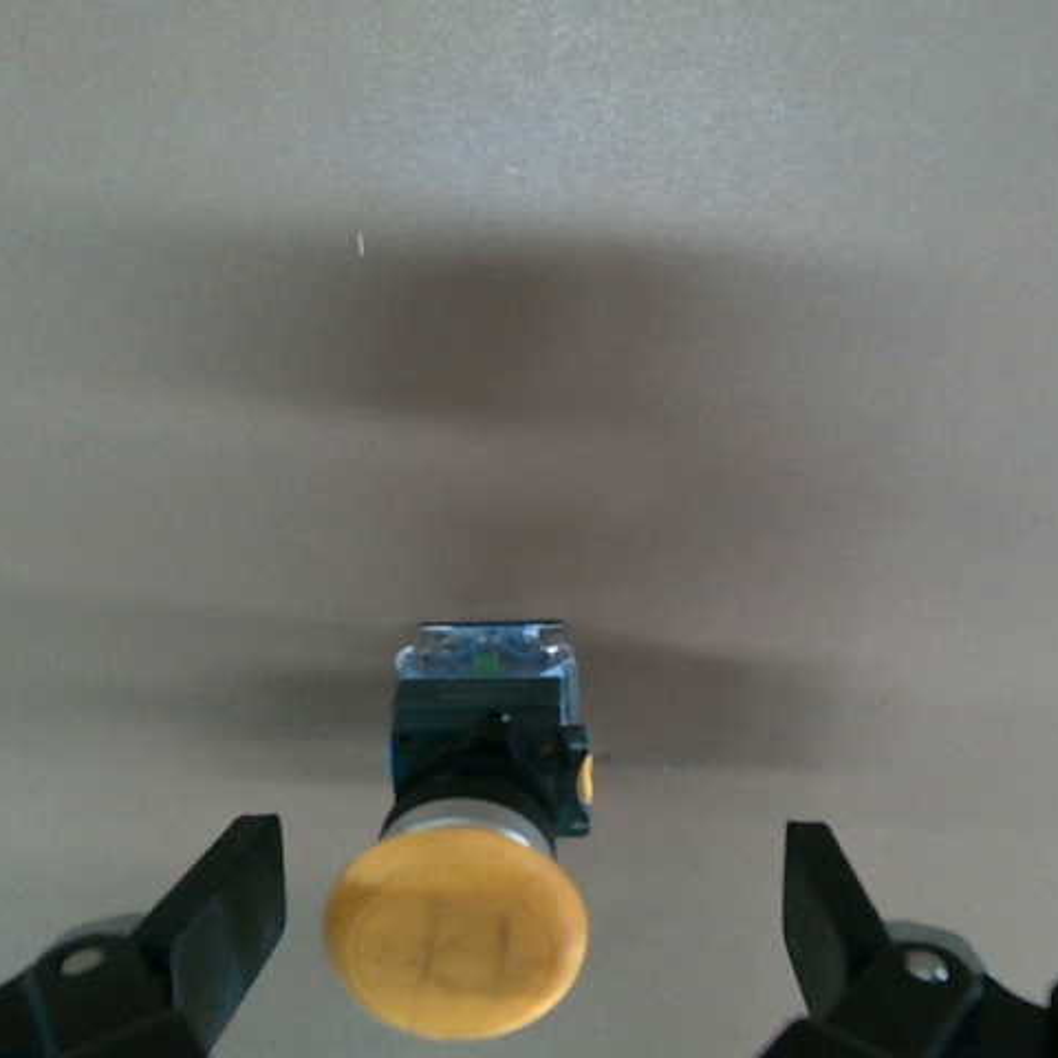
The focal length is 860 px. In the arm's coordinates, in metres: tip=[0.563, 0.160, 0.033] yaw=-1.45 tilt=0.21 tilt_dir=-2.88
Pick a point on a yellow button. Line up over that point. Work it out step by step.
Yellow button: at (457, 937)
Spot straight below the gripper: (542, 842)
Error right in the image: about -0.010 m
Error up in the image: about 0.014 m, after correcting for the viewing angle (in raw pixels, the point is below the landing spot)
Image right, in the arm's axes = (cos(yaw), sin(yaw)) = (cos(-1.45), sin(-1.45)) = (0.121, -0.993)
Image up, in the arm's axes = (-sin(yaw), cos(yaw)) = (0.993, 0.121)
Move = error right * image right + error up * image up = -0.010 * (0.121, -0.993) + 0.014 * (0.993, 0.121) = (0.013, 0.012) m
New position = tip + move = (0.563, 0.160) + (0.013, 0.012) = (0.576, 0.172) m
Distance to move = sqrt(0.013^2 + 0.012^2) = 0.018 m
Lined up before the move (within 0.02 m)? 0.018 < 0.02, so yes
